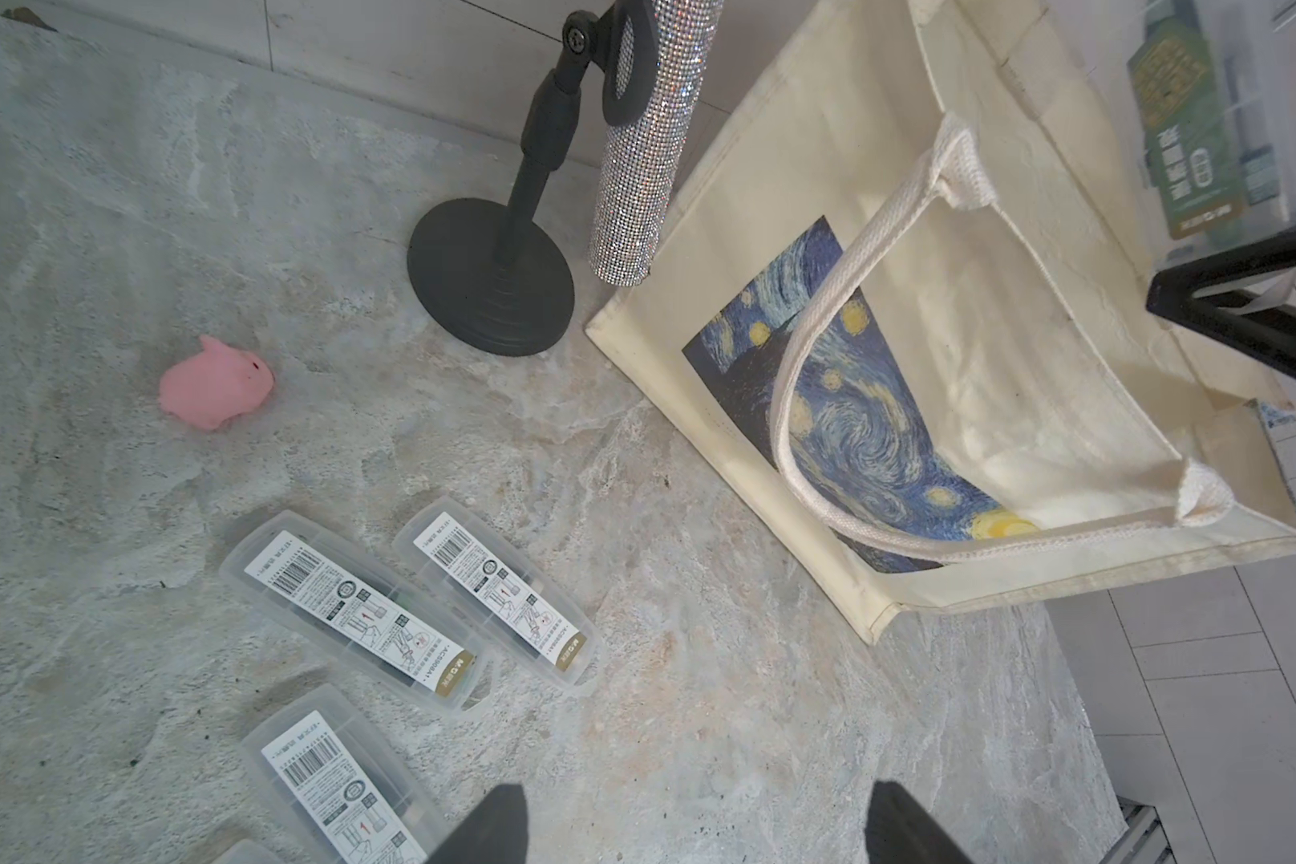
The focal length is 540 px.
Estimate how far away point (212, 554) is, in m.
0.26
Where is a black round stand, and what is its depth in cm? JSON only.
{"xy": [502, 298], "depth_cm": 37.0}
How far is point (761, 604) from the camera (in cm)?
42.6
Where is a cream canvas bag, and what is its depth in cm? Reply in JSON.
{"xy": [1005, 427], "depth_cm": 25.1}
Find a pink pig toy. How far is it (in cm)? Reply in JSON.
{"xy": [219, 384], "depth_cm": 26.4}
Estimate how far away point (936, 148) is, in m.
0.20
